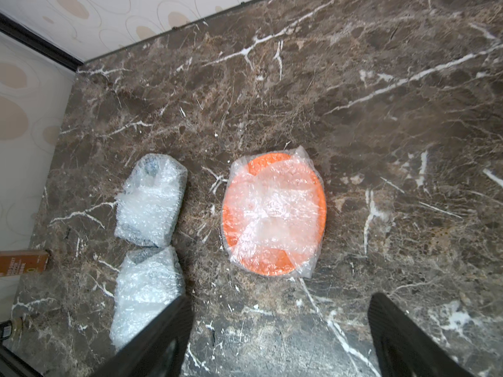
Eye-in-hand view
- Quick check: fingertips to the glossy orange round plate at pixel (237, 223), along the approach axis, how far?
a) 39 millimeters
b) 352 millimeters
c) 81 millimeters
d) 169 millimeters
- d
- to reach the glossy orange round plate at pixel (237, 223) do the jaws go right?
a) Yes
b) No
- b
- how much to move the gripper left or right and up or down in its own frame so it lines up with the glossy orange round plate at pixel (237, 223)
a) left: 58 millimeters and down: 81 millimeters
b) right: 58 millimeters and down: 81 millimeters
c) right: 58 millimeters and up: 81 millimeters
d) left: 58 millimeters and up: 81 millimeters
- a
